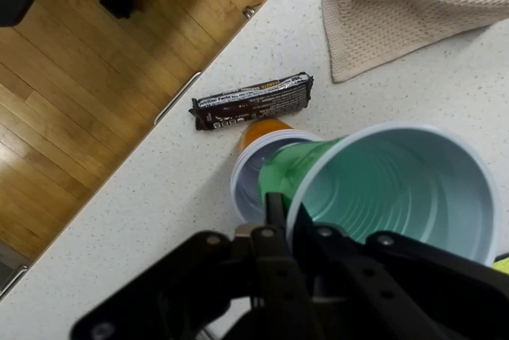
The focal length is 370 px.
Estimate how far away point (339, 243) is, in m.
0.12
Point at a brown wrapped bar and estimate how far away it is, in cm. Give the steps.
Pixel: (252, 103)
Edges: (194, 116), (311, 88)
Span in pixels = √((311 - 194)² + (116 - 88)²) = 120 px
Real span ≈ 12.2 cm
Distance = focal length × real span / span in pixels = 370 × 12.2 / 120 = 37.6 cm
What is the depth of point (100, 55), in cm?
113.5
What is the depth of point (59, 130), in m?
1.23
